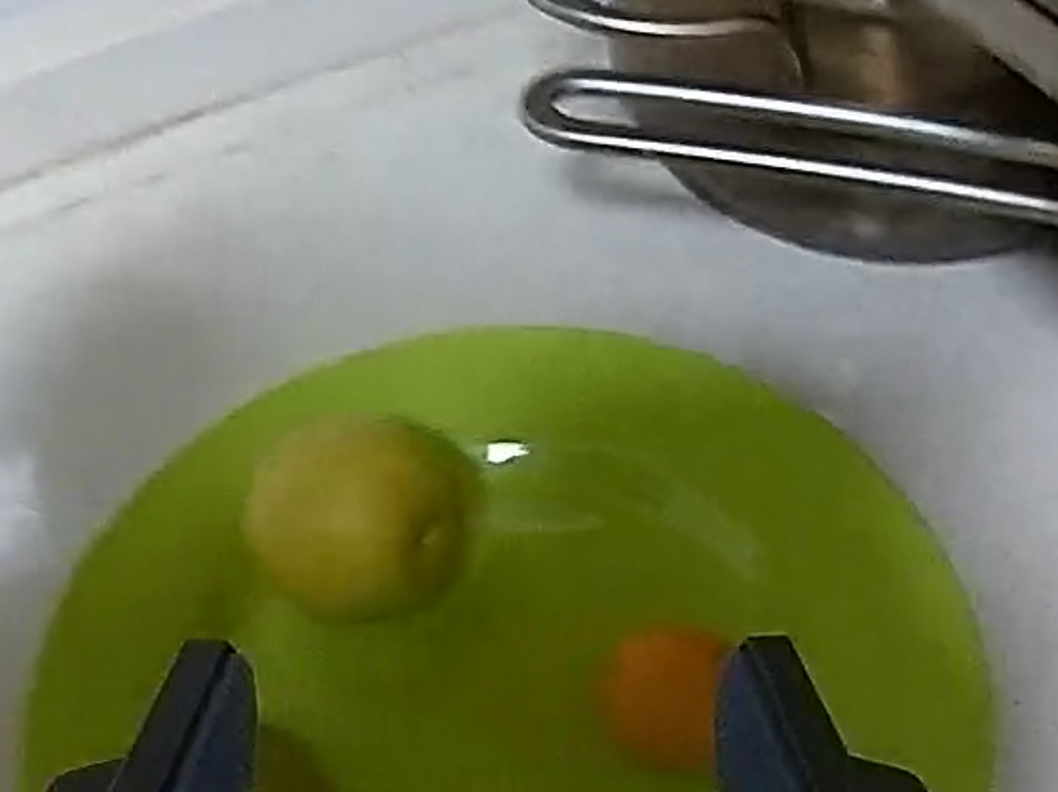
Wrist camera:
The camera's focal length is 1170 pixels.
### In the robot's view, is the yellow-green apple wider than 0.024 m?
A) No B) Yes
B)

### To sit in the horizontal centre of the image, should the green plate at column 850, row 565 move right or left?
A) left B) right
A)

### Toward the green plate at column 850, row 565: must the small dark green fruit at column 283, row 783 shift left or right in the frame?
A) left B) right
B)

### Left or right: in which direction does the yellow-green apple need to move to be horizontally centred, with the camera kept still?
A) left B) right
B)

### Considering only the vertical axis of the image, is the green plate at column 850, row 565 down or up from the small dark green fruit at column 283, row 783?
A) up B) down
A)

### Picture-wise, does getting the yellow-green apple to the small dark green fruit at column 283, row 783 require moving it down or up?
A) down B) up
A)

